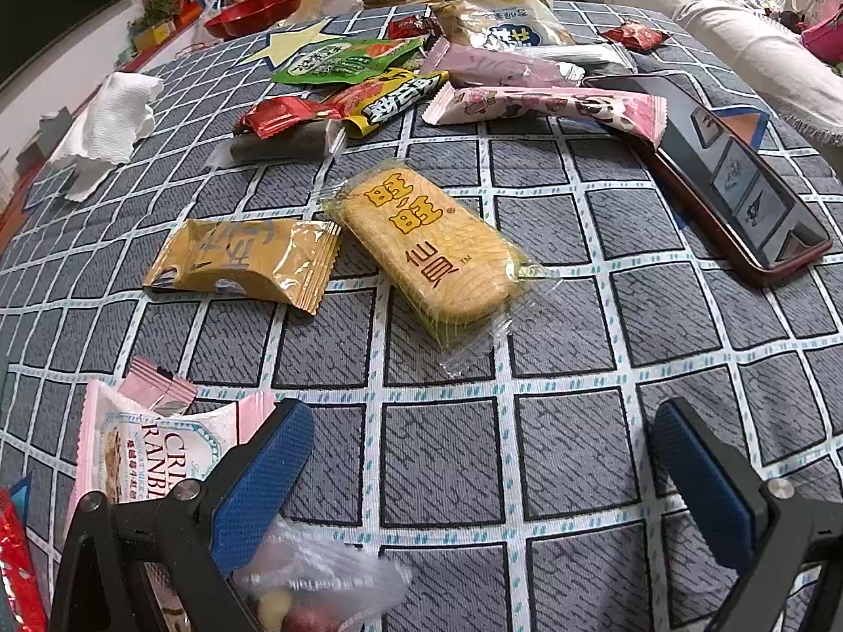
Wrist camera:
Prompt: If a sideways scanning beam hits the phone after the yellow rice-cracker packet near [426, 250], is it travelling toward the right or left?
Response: Right.

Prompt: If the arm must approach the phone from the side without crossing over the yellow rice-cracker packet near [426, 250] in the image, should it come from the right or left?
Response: Right.

